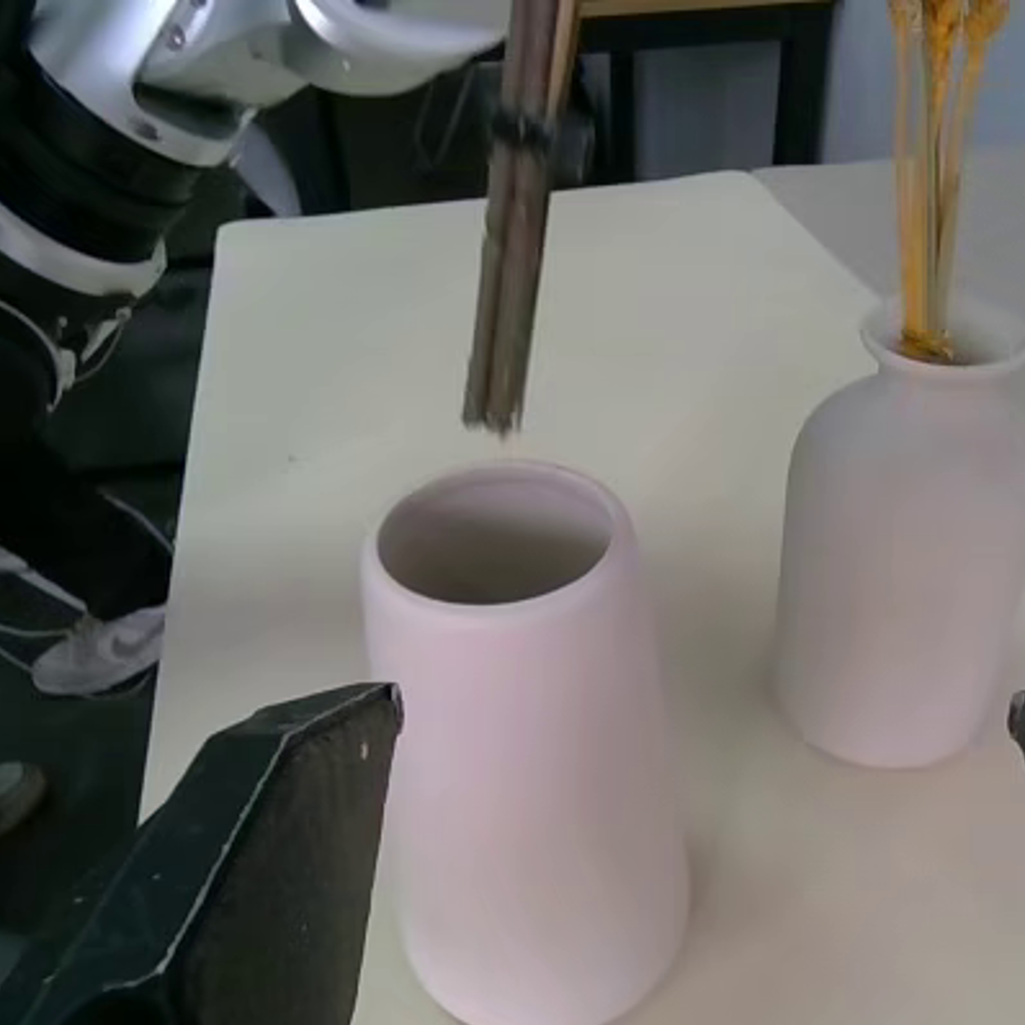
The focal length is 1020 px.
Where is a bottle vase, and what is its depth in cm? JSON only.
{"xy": [912, 567], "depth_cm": 28.4}
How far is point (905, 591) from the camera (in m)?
0.29
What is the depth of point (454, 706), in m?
0.21
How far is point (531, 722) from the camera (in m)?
0.21
